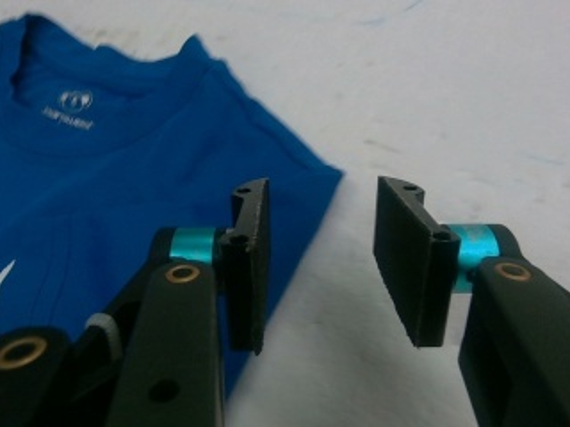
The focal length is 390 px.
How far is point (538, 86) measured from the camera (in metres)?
0.14

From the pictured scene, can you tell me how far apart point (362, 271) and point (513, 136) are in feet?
0.24

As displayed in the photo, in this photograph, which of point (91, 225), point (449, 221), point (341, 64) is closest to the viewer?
point (449, 221)

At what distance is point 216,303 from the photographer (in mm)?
63

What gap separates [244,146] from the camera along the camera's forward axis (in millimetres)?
146

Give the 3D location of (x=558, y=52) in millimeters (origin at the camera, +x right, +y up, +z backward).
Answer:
(107, 63, -150)

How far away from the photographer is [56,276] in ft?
0.44

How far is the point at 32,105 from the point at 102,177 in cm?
6.7

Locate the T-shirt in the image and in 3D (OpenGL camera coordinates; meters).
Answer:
(86,178), at (-0.081, 0.014, -0.157)

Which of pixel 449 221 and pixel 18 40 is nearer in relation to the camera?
pixel 449 221

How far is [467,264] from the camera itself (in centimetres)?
7.8

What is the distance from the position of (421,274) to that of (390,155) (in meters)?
0.07

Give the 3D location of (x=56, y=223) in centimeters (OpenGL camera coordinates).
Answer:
(-8.8, -0.4, -14.8)

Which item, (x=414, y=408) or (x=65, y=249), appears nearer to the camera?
(x=414, y=408)

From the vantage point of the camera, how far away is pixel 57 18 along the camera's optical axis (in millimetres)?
238

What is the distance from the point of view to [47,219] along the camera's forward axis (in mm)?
150

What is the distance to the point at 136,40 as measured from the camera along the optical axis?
0.685 ft

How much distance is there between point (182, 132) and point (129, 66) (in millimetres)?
64
